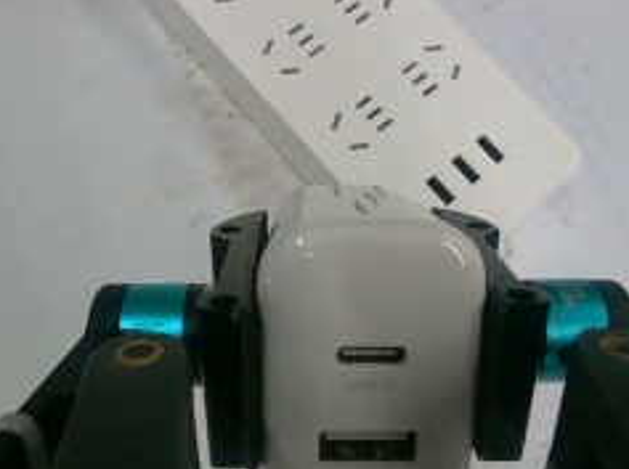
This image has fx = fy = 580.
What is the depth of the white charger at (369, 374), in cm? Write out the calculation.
Physical span: about 3.2 cm
Endpoints: (264, 374), (476, 374)
Span in the image = 476 - 264 = 212 px
Distance from the camera = focal length * physical span / span in the image = 580 * 3.2 / 212 = 8.8 cm
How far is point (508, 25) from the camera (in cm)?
27.7
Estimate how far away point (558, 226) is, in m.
0.256
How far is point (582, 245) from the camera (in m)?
0.255
